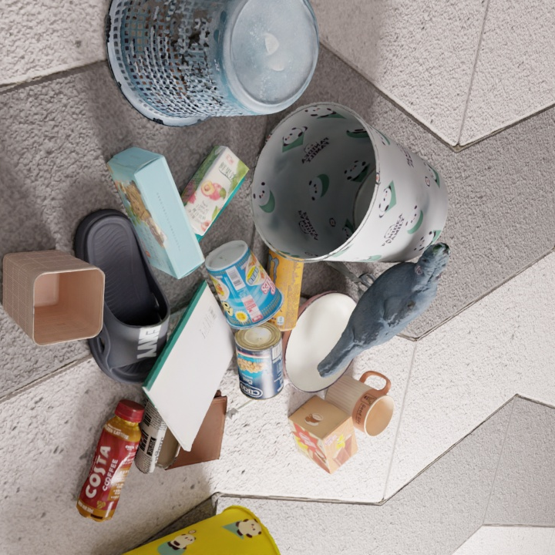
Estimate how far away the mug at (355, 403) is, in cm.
134.6
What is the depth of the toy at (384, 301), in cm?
116.2
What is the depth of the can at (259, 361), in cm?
114.7
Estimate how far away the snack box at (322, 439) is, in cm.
131.2
